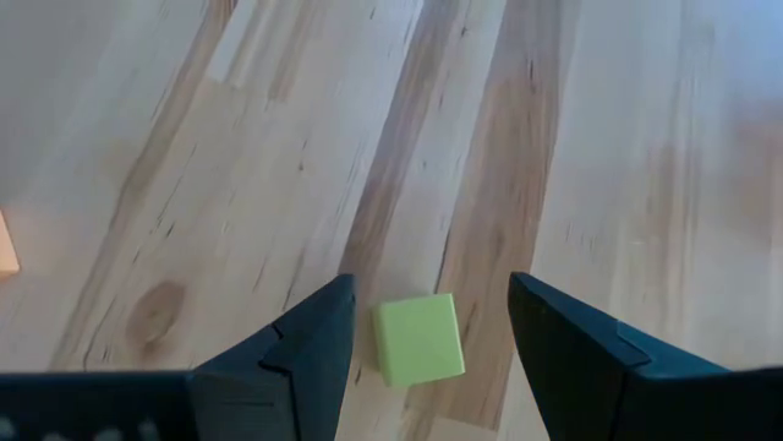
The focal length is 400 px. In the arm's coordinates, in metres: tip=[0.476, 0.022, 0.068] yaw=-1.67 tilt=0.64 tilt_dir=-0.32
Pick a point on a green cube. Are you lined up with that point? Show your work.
Green cube: at (417, 330)
Spot straight below the gripper: (408, 300)
Error right in the image ≈ 0.003 m
Error up in the image ≈ -0.011 m
Image right, in the arm's axes = (cos(yaw), sin(yaw)) = (cos(-1.67), sin(-1.67)) = (-0.099, -0.995)
Image up, in the arm's axes = (-sin(yaw), cos(yaw)) = (0.995, -0.099)
Move = error right · image right + error up · image up = 0.003 · (-0.099, -0.995) + (-0.011) · (0.995, -0.099) = (-0.011, -0.002) m
New position = tip + move = (0.476, 0.022) + (-0.011, -0.002) = (0.465, 0.020) m
Length of the move = √((-0.011)² + (-0.002)²) = 0.011 m
Lined up (within 0.02 m)? 0.011 < 0.02, so yes
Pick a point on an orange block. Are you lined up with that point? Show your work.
Orange block: at (9, 263)
Spot straight below the gripper: (408, 300)
Error right in the image ≈ -0.155 m
Error up in the image ≈ 0.014 m
Image right, in the arm's axes = (cos(yaw), sin(yaw)) = (cos(-1.67), sin(-1.67)) = (-0.099, -0.995)
Image up, in the arm's axes = (-sin(yaw), cos(yaw)) = (0.995, -0.099)
Move = error right · image right + error up · image up = -0.155 · (-0.099, -0.995) + 0.014 · (0.995, -0.099) = (0.029, 0.153) m
New position = tip + move = (0.476, 0.022) + (0.029, 0.153) = (0.505, 0.175) m
Length of the move = √(0.029² + 0.153²) = 0.156 m
Lined up (within 0.02 m)? 0.156 ≥ 0.02, so no
